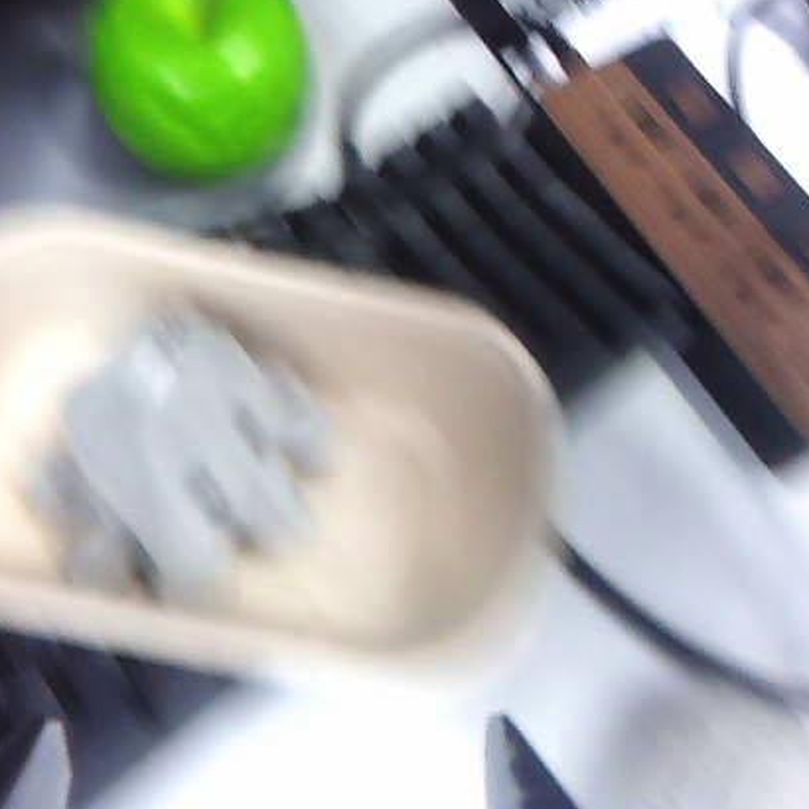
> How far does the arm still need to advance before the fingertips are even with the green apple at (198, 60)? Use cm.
25
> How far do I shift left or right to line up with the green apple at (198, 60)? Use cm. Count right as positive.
-5
